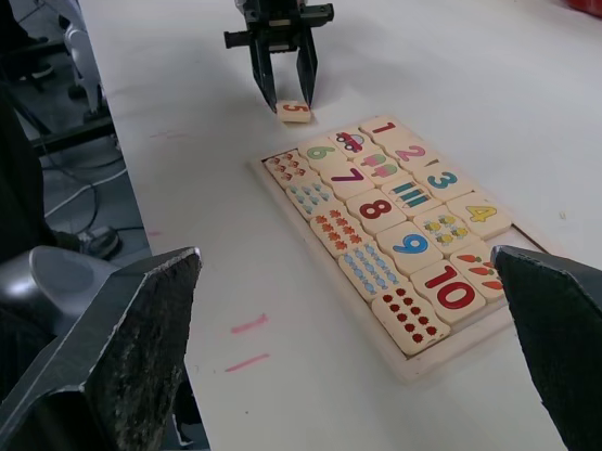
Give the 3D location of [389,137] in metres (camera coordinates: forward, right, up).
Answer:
(0.332, 0.070, 0.069)

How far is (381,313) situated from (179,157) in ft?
0.68

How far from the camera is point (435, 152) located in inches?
12.54

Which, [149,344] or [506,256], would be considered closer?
[149,344]

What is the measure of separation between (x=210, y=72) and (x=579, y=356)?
17.05 inches

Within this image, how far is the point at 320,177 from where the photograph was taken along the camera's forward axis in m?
0.31

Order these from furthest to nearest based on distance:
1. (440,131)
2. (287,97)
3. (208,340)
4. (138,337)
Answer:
(287,97)
(440,131)
(208,340)
(138,337)

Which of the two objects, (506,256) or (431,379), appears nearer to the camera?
(506,256)

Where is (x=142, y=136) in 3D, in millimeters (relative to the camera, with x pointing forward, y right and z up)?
(366, -137, 77)

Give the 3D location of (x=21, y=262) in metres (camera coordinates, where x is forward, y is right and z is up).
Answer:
(0.395, -0.264, -0.035)

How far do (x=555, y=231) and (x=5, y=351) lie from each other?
400 mm

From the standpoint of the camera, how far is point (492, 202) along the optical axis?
0.28 meters

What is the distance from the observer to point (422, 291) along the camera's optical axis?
23.1 cm

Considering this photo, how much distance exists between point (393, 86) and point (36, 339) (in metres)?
0.39

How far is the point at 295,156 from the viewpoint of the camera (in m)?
0.32

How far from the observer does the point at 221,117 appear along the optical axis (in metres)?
0.38

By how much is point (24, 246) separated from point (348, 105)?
13.70 inches

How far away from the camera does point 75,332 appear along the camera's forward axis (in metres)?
0.06

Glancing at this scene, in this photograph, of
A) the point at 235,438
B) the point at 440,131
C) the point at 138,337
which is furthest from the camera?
the point at 440,131

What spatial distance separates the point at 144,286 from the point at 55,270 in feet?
1.35

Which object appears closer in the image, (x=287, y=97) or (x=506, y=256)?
(x=506, y=256)

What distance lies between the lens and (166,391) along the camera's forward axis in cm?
7.9

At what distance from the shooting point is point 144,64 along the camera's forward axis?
46.3 centimetres
